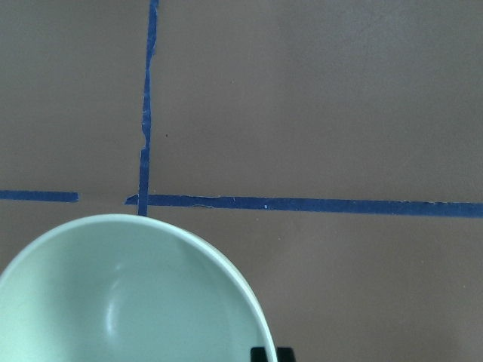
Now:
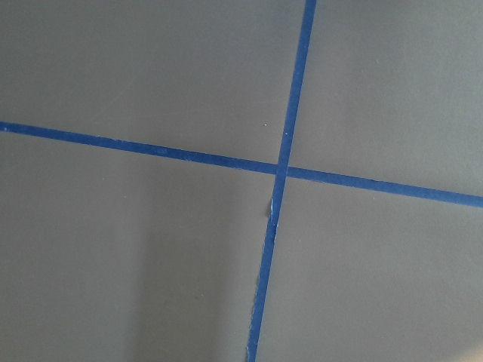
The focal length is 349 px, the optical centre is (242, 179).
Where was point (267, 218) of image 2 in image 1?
out of view
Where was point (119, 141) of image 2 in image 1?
[440, 204]
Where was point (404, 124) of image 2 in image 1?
out of view
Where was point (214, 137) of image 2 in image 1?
out of view
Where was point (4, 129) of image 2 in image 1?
[266, 207]
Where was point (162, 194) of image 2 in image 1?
out of view
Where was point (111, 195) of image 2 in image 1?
[439, 285]
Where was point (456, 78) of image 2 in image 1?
out of view
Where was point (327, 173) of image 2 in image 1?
out of view
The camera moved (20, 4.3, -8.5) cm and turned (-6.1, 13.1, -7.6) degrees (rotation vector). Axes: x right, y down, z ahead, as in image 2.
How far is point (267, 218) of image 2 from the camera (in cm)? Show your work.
Same point in image 1: out of view, so can't triangulate
Depth ≈ 34.3 cm
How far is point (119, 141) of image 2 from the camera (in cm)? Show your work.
Same point in image 1: (440, 204)
Lens distortion: small
Without the rotation = (440, 204) rotated by (6.1, -13.1, 7.6) degrees = (343, 185)
Shift in x = 343 − 119 = 224 px
Pixels from centre = 343 − 242 = 101 px
Depth = (focal length × move right − pixels from centre × move ahead) ÷ shift = (349 × 20 − 101 × (-8.5)) ÷ 224 = (6980 − (-858.5)) ÷ 224 = 7838.5 ÷ 224 = 35.0 cm
